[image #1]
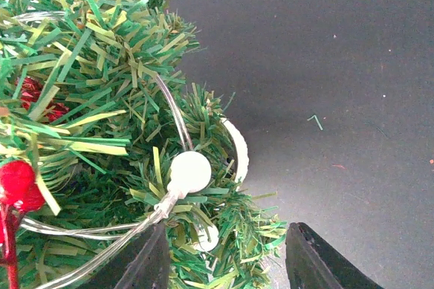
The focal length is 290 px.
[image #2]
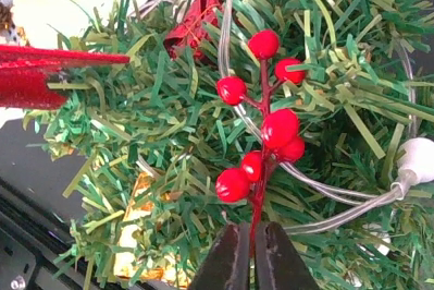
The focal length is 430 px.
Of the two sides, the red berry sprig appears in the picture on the right.
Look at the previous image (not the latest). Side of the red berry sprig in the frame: left.
